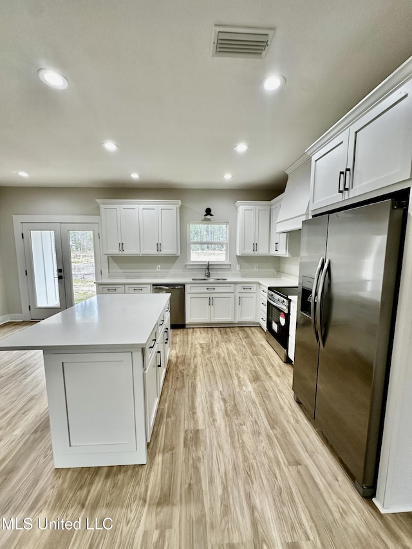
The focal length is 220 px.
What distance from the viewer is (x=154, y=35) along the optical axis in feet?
4.08

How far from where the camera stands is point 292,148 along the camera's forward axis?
267 cm

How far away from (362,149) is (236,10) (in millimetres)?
1028

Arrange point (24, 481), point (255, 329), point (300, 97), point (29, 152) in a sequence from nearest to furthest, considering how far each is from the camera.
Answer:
point (24, 481), point (300, 97), point (29, 152), point (255, 329)

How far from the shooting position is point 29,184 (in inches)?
165

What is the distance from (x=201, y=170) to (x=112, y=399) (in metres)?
3.25

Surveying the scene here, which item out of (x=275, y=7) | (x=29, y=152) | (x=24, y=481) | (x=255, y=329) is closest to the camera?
(x=275, y=7)

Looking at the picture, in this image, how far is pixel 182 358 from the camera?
3.03 meters

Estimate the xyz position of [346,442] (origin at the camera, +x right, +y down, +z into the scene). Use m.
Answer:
(0.91, 1.09, 1.40)

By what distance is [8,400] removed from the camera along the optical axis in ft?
7.17

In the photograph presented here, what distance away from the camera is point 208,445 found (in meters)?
1.67

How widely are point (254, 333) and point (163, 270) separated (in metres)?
2.26

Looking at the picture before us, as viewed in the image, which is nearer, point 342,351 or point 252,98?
point 342,351

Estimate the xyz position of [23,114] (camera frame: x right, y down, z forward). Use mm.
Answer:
(-1678, -1468, 1981)

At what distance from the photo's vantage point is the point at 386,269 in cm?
114

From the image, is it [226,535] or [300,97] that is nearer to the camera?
[226,535]

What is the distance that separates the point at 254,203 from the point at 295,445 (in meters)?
3.74

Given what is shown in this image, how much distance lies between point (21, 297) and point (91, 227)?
6.93 feet

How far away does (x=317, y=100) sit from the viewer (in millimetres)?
1783

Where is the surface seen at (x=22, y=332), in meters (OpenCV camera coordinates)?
(-1.29, 0.41, 1.51)

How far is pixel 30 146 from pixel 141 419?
10.7ft

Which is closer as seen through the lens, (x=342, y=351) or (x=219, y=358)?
(x=342, y=351)

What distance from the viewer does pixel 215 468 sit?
1.49 metres
